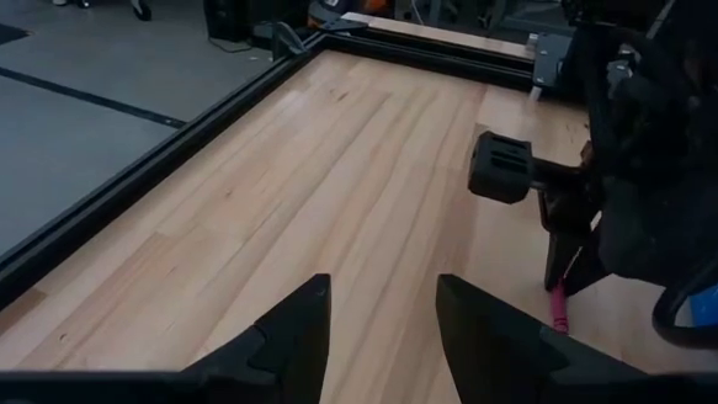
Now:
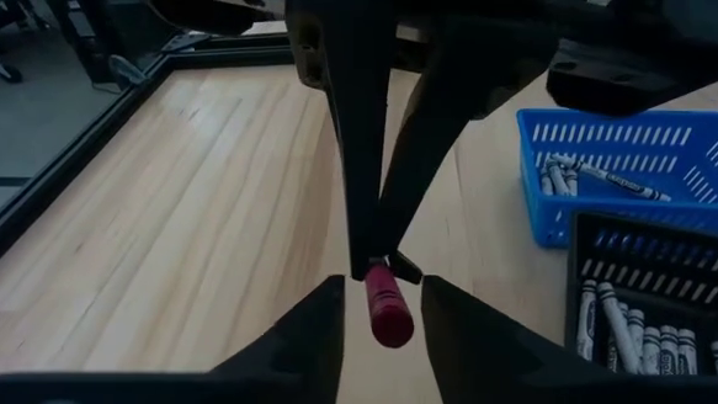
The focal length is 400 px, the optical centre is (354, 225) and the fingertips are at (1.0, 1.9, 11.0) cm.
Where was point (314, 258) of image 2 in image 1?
[460, 263]
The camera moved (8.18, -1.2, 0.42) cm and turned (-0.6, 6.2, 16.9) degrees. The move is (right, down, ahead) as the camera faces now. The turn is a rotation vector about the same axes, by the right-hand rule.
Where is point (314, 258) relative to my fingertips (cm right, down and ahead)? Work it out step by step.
Same point in image 1: (460, 263)
Lens distortion: small
With the camera's turn undone = (460, 263) rotated by (0.6, -6.2, -16.9) degrees = (421, 233)
Shift in x = 421 - 314 = 107 px
Pixels from centre = 421 - 354 = 67 px
Depth = (focal length * move right - pixels from centre * move ahead) / shift = (400 * 8.18 - 67 * 0.42) / 107 = (3272 - 28.14) / 107 = 3243.86 / 107 = 30.3 cm
Right of the camera = (x - centre x) * depth / focal length = (314 - 354) * 30.3 / 400 = -3.0 cm
Down from the camera = (y - centre y) * depth / focal length = (258 - 225) * 30.3 / 400 = 2.5 cm
From the fingertips = (right, down, depth) - fingertips = (-3.0, 2.5, 30.3) - (1.0, 1.9, 11.0) = (-4.0, 0.6, 19.3) cm
Between the fingers? no
